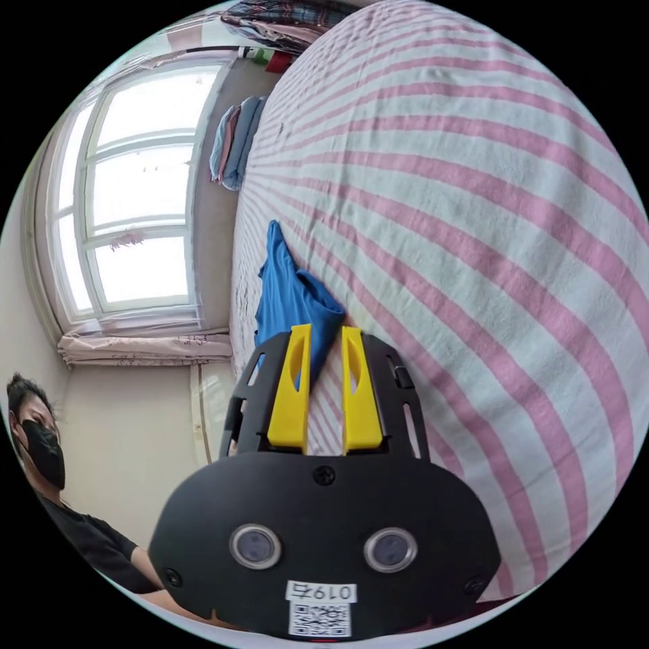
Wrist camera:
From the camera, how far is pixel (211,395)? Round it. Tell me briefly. I'd say 278 cm.
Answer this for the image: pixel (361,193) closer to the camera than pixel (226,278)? Yep.
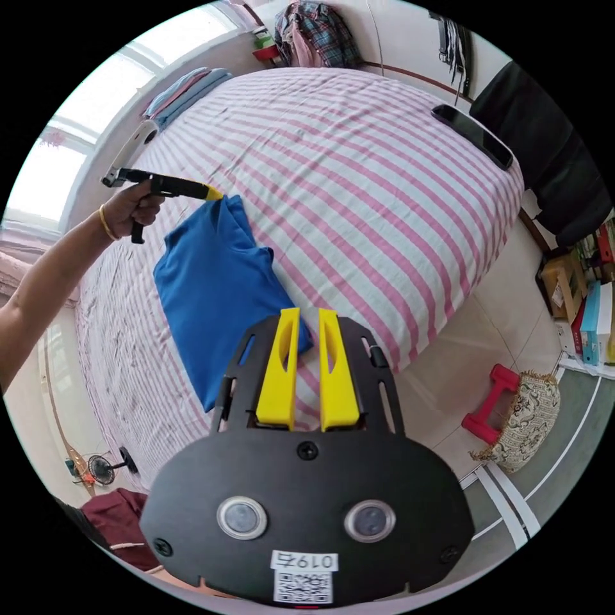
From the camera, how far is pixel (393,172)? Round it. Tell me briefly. I'd say 26 cm.
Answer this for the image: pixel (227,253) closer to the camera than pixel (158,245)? Yep.
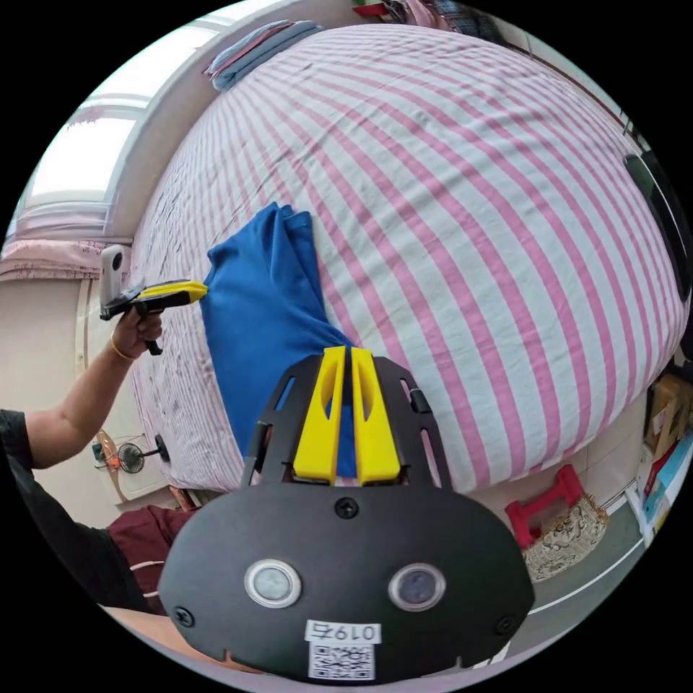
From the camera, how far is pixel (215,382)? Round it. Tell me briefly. I'd say 45 cm.
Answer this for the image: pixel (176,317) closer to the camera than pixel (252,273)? Nope.
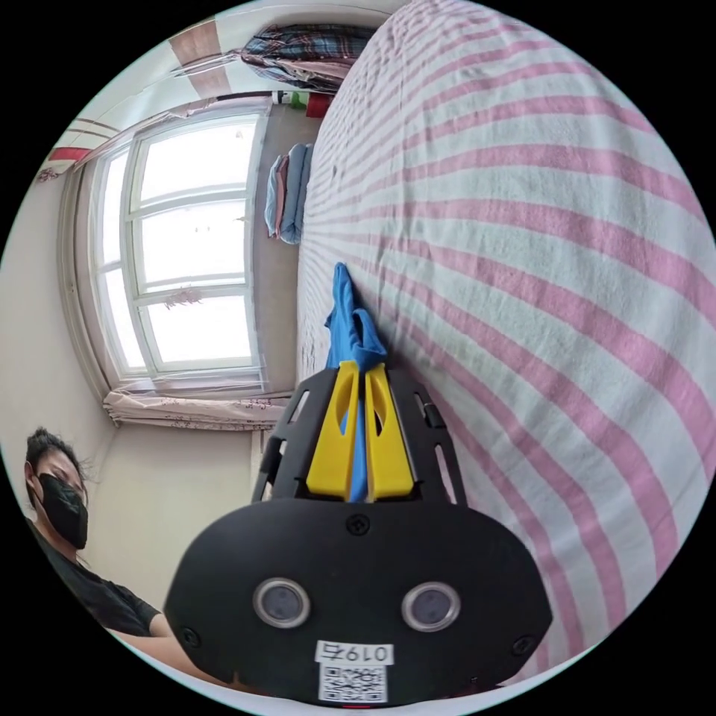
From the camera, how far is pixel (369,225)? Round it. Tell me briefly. I'd say 38 cm.
